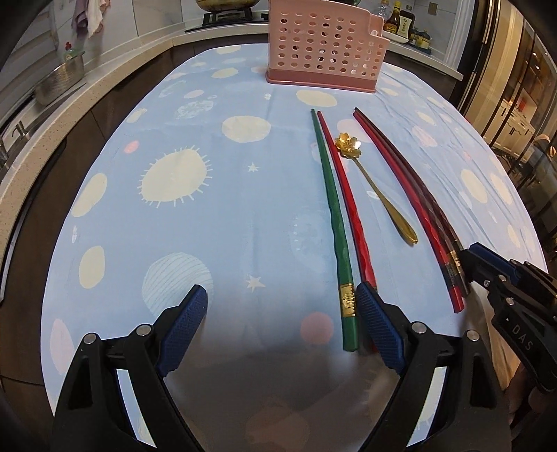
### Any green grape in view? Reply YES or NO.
NO

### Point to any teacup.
I can't spot any teacup.

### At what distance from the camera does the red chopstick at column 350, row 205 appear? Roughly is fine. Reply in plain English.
Looks like 15 cm.

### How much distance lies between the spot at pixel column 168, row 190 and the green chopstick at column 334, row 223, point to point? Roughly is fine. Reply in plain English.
13 cm or so.

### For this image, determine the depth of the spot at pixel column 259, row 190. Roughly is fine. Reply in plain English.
About 16 cm from the camera.

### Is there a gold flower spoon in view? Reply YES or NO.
YES

